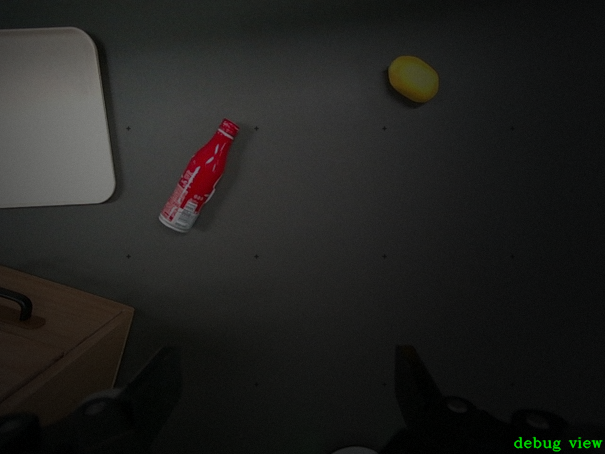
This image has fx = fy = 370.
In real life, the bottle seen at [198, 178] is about 7.4 inches long.
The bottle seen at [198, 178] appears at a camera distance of 21.4 inches.
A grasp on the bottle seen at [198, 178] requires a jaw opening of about 2.0 inches.
